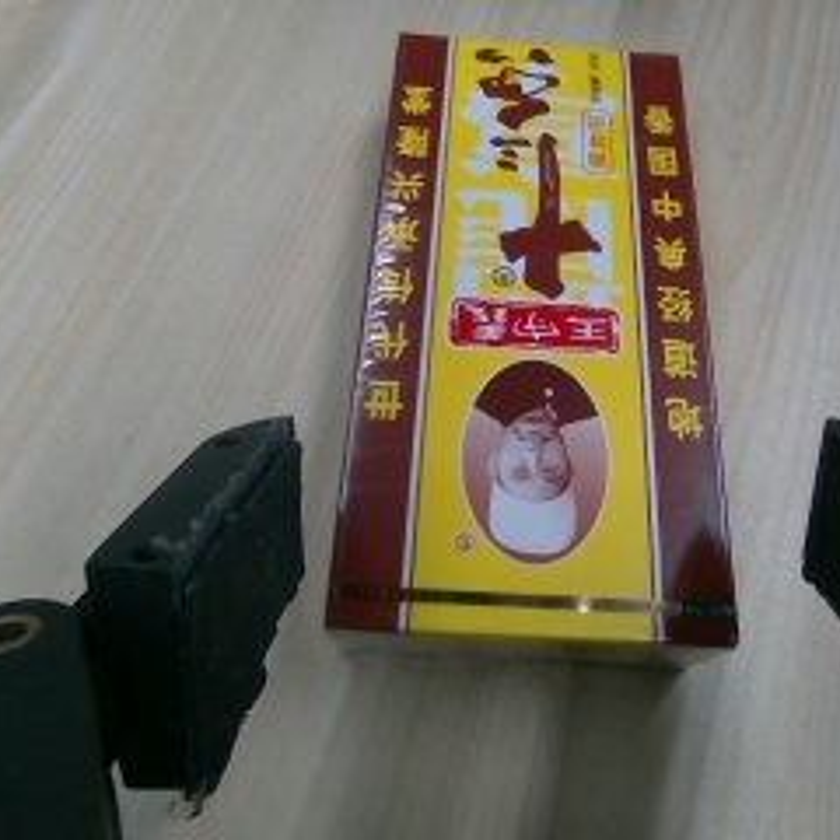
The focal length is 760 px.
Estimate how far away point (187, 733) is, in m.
0.068
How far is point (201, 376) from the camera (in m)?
0.146
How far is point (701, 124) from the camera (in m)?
0.183
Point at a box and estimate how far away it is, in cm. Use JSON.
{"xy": [533, 512], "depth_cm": 11.2}
